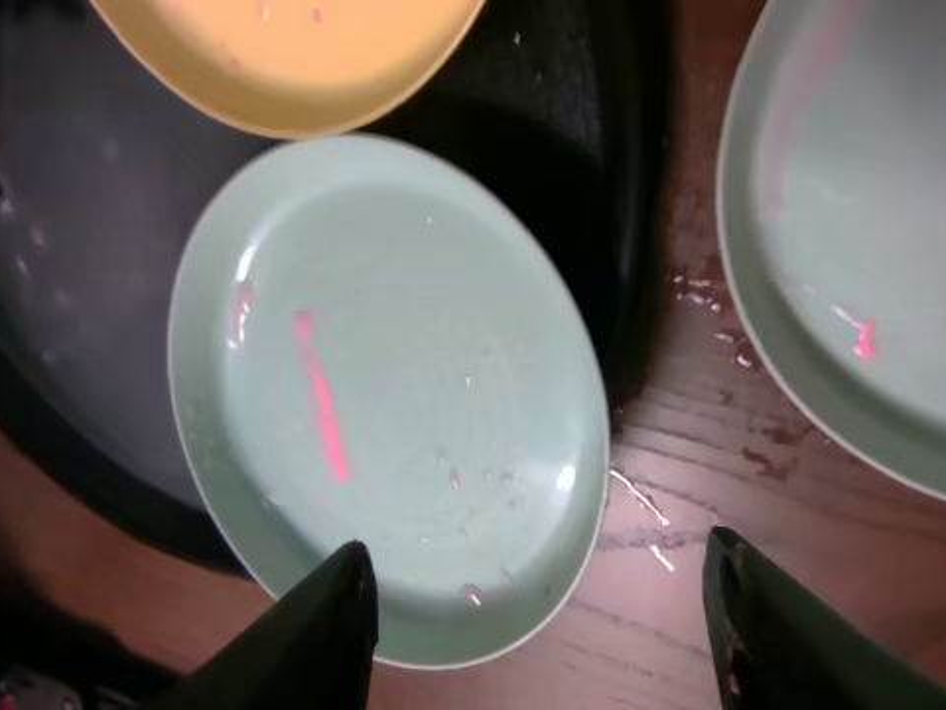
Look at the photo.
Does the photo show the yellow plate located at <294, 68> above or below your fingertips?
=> The yellow plate located at <294, 68> appears above the fingertips in the photo.
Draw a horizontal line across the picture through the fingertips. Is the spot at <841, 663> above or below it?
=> In the picture, the spot at <841, 663> is below the fingertips.
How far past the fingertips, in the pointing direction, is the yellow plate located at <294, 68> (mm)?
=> Estimated 162 mm.
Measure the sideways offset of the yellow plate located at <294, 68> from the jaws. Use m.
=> 0.078 m to the left, more or less.
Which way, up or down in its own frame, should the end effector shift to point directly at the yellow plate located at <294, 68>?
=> Move up.
